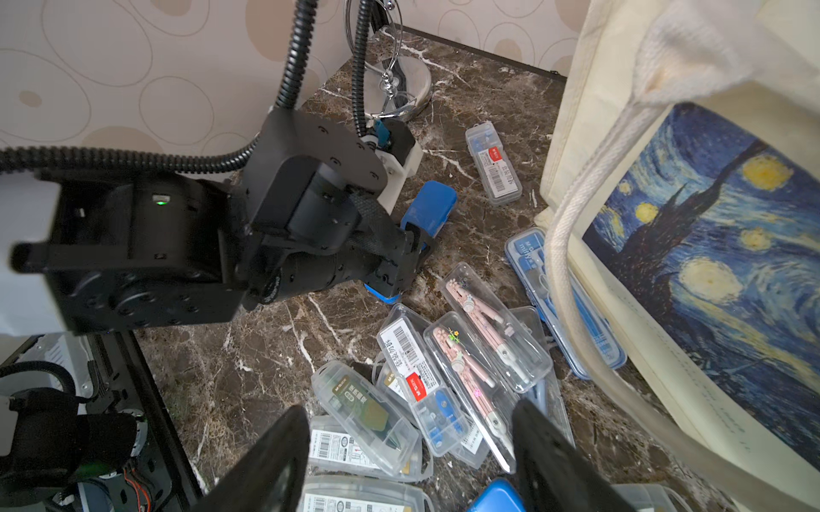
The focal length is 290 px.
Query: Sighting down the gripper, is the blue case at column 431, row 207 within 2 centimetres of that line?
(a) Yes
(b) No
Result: b
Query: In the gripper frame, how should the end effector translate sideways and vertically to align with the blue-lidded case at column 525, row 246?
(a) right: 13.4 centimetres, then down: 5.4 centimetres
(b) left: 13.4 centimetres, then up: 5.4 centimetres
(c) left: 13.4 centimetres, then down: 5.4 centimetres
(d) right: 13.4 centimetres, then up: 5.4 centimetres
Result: a
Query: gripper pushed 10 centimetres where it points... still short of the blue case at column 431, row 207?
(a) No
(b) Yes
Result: b
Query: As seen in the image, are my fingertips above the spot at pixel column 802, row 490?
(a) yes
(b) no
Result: a
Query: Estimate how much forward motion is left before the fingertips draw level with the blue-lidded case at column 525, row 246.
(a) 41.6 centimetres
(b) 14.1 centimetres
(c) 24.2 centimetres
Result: c
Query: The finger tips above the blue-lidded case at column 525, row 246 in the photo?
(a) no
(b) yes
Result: a
